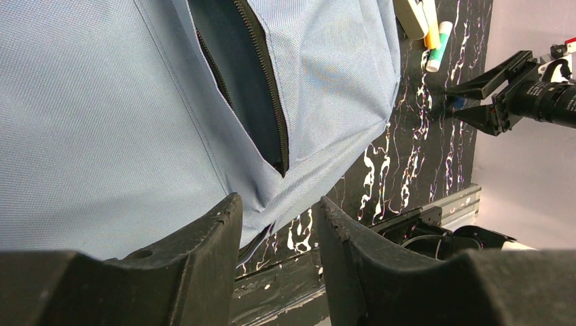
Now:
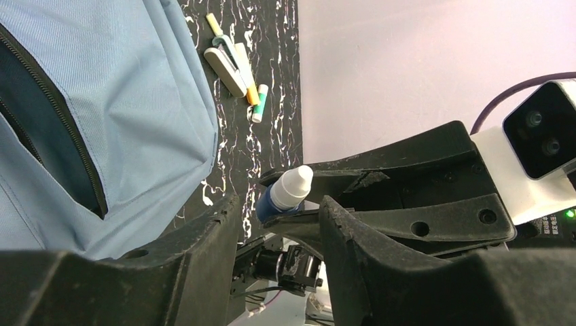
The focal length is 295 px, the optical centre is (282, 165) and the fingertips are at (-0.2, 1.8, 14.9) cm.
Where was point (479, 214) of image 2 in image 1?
out of view
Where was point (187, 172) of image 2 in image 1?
[363, 129]
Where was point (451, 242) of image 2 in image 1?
out of view
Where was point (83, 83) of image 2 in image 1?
[282, 15]
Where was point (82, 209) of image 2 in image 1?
[265, 164]
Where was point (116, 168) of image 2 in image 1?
[300, 121]
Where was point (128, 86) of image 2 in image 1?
[320, 20]
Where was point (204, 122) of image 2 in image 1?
[386, 69]
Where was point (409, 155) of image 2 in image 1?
out of view
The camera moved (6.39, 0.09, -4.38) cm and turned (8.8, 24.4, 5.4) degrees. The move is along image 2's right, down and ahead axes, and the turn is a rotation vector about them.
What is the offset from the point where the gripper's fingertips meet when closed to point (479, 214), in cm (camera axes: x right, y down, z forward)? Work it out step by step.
Match in image 1: out of view, so can't triangulate
Depth by eye ≈ 15.0 cm
Right of the camera = (x − centre x) × depth ÷ focal length = (479 − 282) × 15.0 ÷ 295 = 10.0 cm
Down from the camera = (y − centre y) × depth ÷ focal length = (214 − 165) × 15.0 ÷ 295 = 2.5 cm
From the fingertips = (right, down, depth) − fingertips = (10.0, 2.5, 15.0) − (-0.2, 1.8, 14.9) = (10.2, 0.7, 0.1) cm
Would the fingertips close on that exact spot? no
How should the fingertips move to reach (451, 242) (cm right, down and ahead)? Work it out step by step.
Match in image 1: out of view, so can't triangulate
Depth by eye ≈ 15.1 cm
Right of the camera ≈ 8.8 cm
Down from the camera ≈ 4.0 cm
From the fingertips = (right, down, depth) − fingertips = (8.8, 4.0, 15.1) − (-0.2, 1.8, 14.9) = (9.0, 2.2, 0.2) cm
Would the fingertips close on that exact spot? no
